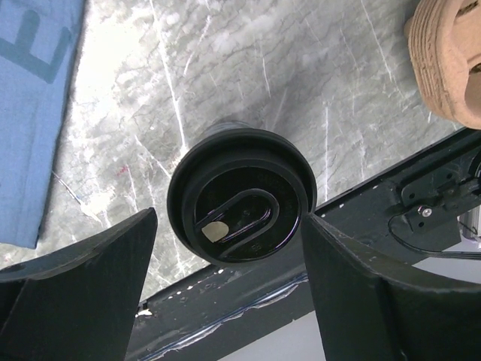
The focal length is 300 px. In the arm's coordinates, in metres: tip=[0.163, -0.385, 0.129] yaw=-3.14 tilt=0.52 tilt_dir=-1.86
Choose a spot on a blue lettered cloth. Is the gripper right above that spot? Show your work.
Blue lettered cloth: at (39, 29)
Spot straight below the gripper: (225, 206)
Error right in the picture ≈ -0.119 m
Error up in the picture ≈ 0.093 m
Picture right, in the arm's axes = (cos(yaw), sin(yaw)) = (cos(-3.14), sin(-3.14)) = (-1.000, -0.002)
Picture up, in the arm's axes = (-sin(yaw), cos(yaw)) = (0.002, -1.000)
Move = error right · picture right + error up · picture up = -0.119 · (-1.000, -0.002) + 0.093 · (0.002, -1.000) = (0.119, -0.093) m
Goal = tip + move = (0.163, -0.385) + (0.119, -0.093) = (0.282, -0.478) m
Length of the move = √(0.119² + (-0.093)²) = 0.151 m
Lined up (within 0.02 m)? 0.151 ≥ 0.02, so no
